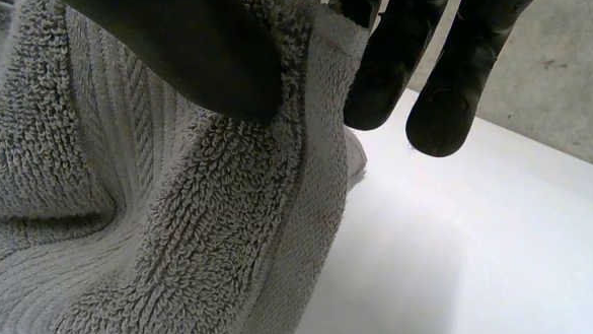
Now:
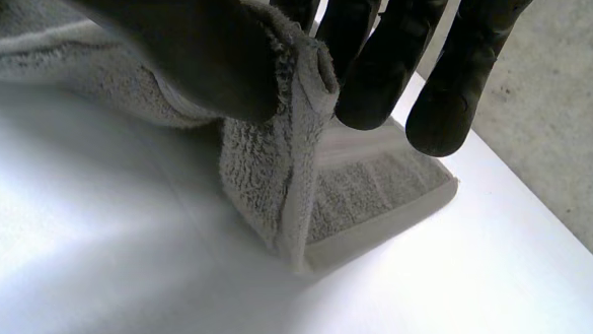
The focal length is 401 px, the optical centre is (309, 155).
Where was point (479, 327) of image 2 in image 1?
[449, 234]
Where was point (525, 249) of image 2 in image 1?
[477, 158]
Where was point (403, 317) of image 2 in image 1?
[363, 250]
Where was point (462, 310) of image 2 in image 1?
[426, 225]
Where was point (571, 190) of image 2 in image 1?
[502, 97]
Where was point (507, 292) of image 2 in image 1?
[469, 198]
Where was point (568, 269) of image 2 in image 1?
[526, 163]
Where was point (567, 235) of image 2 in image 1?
[516, 137]
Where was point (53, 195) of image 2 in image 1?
out of view
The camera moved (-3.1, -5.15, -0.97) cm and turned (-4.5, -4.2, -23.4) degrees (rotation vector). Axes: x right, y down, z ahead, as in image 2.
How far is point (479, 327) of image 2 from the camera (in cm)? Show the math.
Match in image 1: (449, 234)
Lens distortion: small
Corrected for the turn = (449, 234) rotated by (4.5, 4.2, 23.4) degrees = (442, 259)
Parallax in y = 259 - 327 = -68 px
Pixels from centre = 259 - 155 = 104 px
Depth = (focal length · move down - pixels from centre · move ahead) / parallax = (401 · (-5.15) - 104 · (-0.97)) / (-68) = (-2065.15 - (-100.88)) / (-68) = -1964.27 / (-68) = 28.9 cm
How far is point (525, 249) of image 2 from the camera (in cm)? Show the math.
Match in image 1: (477, 158)
Lens distortion: small
Corrected for the turn = (477, 158) rotated by (4.5, 4.2, 23.4) degrees = (502, 201)
Parallax in y = 201 - 249 = -48 px
Pixels from centre = 201 - 155 = 46 px
Depth = (focal length · move down - pixels from centre · move ahead) / parallax = (401 · (-5.15) - 46 · (-0.97)) / (-48) = (-2065.15 - (-44.62)) / (-48) = -2020.53 / (-48) = 42.1 cm
